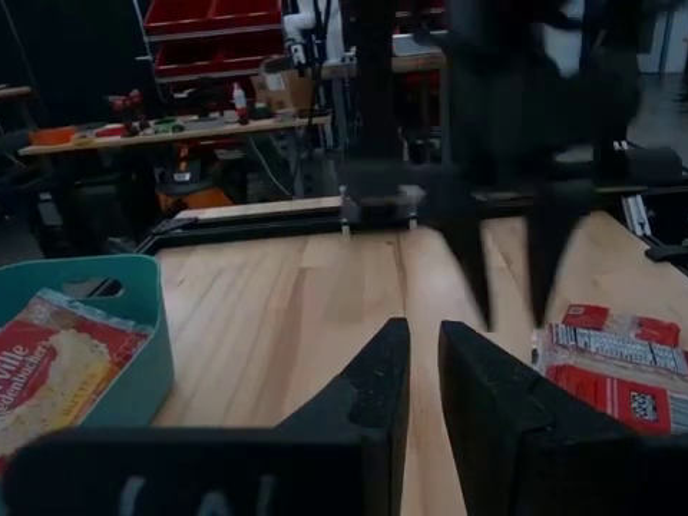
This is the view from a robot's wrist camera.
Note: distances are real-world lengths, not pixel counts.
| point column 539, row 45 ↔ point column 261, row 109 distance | 131.4 inches |
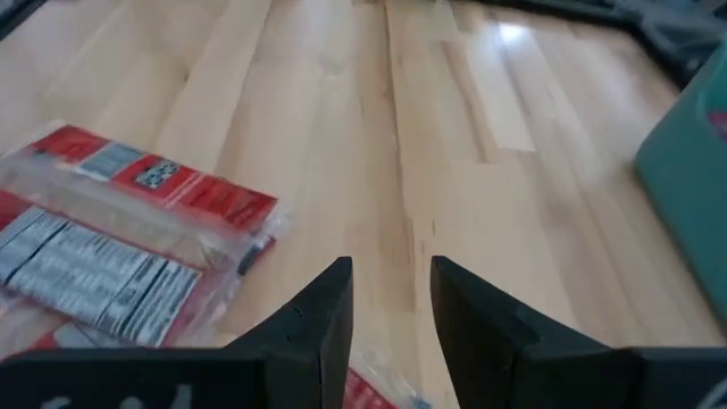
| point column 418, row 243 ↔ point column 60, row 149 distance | 9.0 inches |
